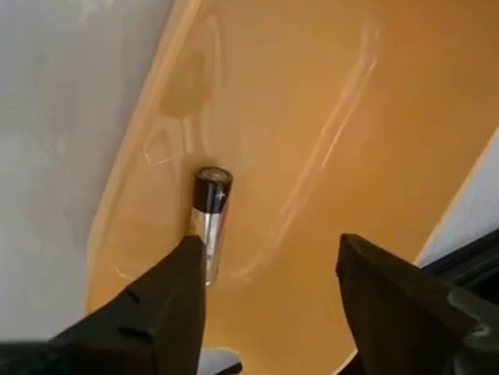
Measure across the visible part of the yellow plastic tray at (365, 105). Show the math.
True span: about 11.5 cm
Edges: (154, 65), (430, 237)
Span in the image = sqrt((430 - 154)^2 + (237 - 65)^2) = 325 px
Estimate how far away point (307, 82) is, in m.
0.164
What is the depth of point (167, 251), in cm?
16.9
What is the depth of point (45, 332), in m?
0.165
